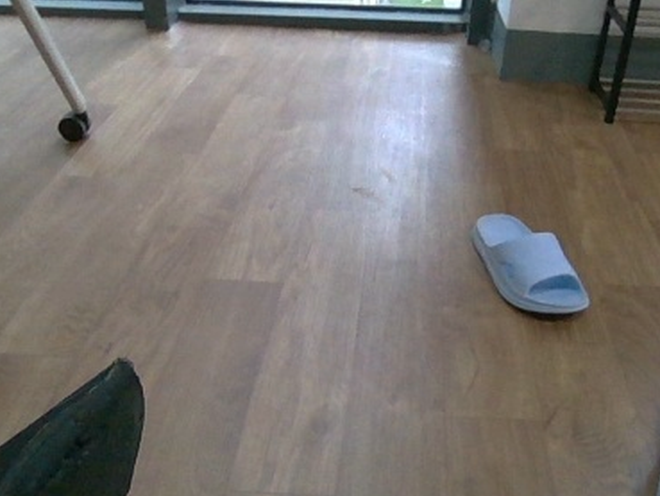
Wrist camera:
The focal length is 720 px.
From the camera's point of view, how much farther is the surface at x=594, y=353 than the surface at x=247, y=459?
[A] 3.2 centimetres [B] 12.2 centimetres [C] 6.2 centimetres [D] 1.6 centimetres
[B] 12.2 centimetres
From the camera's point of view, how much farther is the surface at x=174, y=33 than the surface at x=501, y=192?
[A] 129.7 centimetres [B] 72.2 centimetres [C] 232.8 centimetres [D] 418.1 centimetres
[B] 72.2 centimetres
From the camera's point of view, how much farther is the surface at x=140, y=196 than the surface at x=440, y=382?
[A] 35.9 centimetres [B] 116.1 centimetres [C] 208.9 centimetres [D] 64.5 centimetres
[A] 35.9 centimetres
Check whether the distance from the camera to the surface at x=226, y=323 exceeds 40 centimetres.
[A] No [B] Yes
[B] Yes
